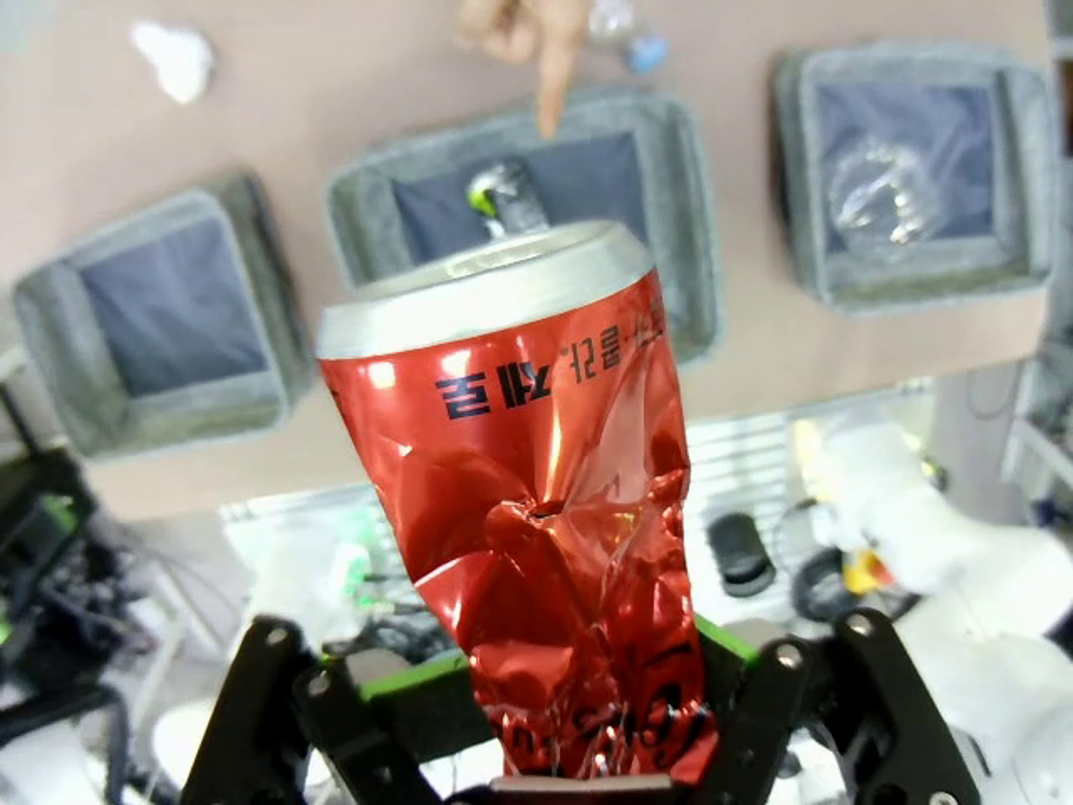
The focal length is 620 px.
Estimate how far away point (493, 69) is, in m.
0.448
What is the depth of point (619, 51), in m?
0.439
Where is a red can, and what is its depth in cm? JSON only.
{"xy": [537, 505], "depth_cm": 9.2}
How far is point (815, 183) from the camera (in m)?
0.424
